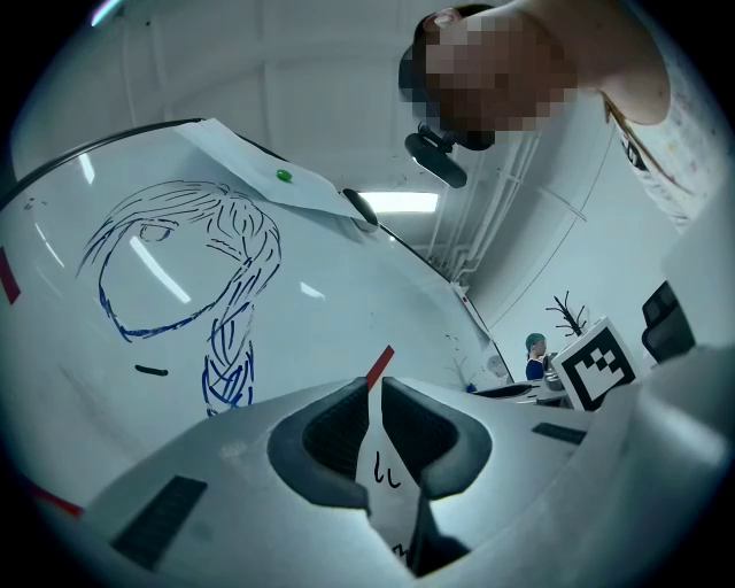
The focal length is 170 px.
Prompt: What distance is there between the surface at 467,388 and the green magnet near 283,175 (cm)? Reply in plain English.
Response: The green magnet near 283,175 lies at a distance from the surface at 467,388 of about 47.4 cm.

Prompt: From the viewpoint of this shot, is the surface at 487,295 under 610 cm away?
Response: Yes

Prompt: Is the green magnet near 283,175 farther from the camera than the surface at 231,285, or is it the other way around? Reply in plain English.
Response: Between the green magnet near 283,175 and the surface at 231,285, the more distant from the lens is the green magnet near 283,175.

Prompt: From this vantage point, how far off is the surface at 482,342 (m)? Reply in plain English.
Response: The distance from the camera to the surface at 482,342 is 0.512 m.

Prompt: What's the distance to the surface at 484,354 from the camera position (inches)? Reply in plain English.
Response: The surface at 484,354 is at a depth of 17.5 in.

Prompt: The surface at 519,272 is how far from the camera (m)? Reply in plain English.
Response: The distance from the camera to the surface at 519,272 is 2.228 m.

